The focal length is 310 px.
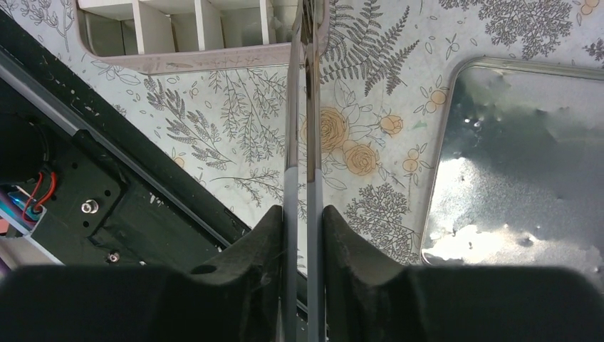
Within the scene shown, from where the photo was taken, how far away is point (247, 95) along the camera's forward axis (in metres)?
0.272

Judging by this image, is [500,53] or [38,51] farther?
[38,51]

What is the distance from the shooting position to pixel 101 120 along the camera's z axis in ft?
0.973

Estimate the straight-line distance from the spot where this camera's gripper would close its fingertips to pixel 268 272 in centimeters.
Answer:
7.2

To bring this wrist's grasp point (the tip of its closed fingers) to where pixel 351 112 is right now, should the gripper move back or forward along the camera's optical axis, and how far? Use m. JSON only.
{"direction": "forward", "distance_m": 0.116}

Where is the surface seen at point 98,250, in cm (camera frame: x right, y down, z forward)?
(-20.4, 7.5, 30.2)

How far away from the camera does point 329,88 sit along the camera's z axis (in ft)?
0.868

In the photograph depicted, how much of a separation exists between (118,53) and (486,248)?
1.185 feet

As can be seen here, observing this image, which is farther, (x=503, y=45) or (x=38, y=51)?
(x=38, y=51)

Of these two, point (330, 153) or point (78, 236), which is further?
point (78, 236)

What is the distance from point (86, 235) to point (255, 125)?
0.200 metres

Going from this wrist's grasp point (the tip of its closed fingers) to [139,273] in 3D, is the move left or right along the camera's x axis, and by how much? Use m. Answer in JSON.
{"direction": "left", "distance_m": 0.017}

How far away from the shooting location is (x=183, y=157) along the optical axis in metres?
0.285

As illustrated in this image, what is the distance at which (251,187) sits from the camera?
0.929 feet

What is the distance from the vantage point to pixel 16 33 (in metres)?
0.289

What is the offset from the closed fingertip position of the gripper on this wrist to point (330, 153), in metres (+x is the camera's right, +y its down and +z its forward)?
(0.023, -0.037, 0.123)

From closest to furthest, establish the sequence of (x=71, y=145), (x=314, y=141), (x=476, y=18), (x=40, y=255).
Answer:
1. (x=314, y=141)
2. (x=476, y=18)
3. (x=71, y=145)
4. (x=40, y=255)

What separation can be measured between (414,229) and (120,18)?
12.34 inches

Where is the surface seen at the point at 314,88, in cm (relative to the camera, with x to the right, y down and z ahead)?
(0.5, -4.3, 15.5)

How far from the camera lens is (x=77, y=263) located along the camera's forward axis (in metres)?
0.306

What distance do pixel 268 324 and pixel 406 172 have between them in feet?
0.713

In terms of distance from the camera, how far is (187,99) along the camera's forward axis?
0.277 metres

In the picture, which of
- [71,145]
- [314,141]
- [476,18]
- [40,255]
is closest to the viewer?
[314,141]

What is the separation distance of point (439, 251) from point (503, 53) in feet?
0.573

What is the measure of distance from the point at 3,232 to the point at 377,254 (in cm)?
40.3

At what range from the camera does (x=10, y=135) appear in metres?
0.253

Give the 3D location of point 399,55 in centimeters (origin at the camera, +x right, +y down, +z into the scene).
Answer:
(7.9, -9.9, 25.5)
